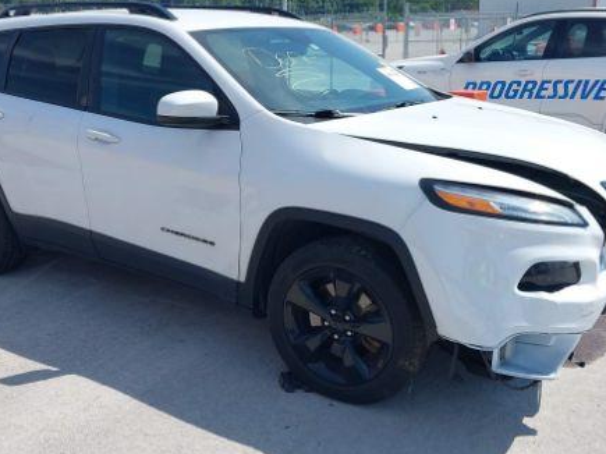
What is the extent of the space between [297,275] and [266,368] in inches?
27.4

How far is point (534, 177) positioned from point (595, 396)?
117cm

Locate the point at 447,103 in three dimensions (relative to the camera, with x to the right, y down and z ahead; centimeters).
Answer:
(85, -72, 432)

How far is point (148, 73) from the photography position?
404cm

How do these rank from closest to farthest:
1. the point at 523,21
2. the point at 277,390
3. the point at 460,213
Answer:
the point at 460,213 < the point at 277,390 < the point at 523,21

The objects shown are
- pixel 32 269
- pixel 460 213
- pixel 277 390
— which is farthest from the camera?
pixel 32 269

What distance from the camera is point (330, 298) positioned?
345 cm

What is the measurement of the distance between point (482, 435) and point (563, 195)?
1.11 m

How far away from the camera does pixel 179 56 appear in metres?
3.88

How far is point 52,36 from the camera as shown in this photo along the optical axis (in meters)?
4.53

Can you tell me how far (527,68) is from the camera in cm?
874

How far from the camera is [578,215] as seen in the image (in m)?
3.04

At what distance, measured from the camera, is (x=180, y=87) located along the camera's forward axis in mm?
3874

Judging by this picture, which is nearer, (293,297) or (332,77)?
(293,297)

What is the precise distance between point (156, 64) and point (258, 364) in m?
1.72

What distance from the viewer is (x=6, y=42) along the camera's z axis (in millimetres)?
4827

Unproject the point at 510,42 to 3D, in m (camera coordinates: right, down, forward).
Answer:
(2.52, -2.24, 8.94)

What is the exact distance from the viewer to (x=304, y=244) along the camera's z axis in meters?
3.64

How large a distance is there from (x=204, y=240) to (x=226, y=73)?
86 centimetres

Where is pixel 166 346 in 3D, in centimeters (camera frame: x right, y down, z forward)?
(-76, 66, 410)

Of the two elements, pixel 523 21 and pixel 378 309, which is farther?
pixel 523 21

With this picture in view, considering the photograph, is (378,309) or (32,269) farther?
(32,269)

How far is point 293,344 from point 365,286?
1.78 feet
